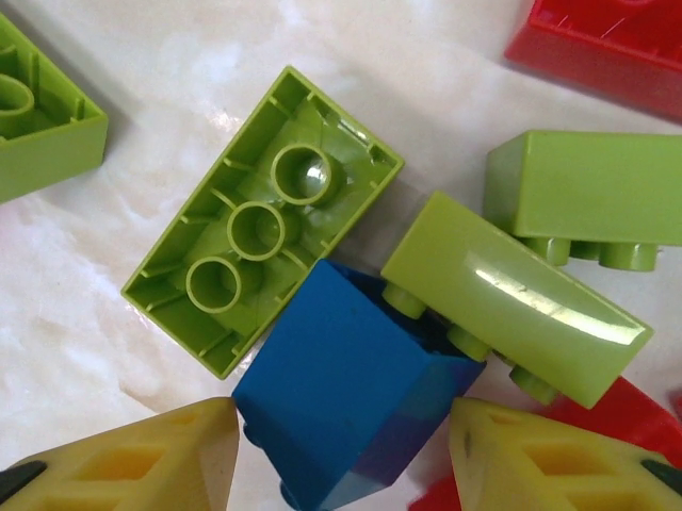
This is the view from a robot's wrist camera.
The upturned lime brick at (261, 218) remains still. In the picture, must the blue brick at (341, 389) travel down or up to get to it?
Answer:
Up.
To end up at the sloped lime brick at (501, 293), should the upturned lime brick at (261, 218) be nudged left or right?
Answer:
Right.
Given the sloped lime brick at (501, 293), is the blue brick at (341, 389) left or right of it in the image?
Answer:
Left.
Compared to the sloped lime brick at (501, 293), is the blue brick at (341, 389) down or up on screen?
Answer:
Down.
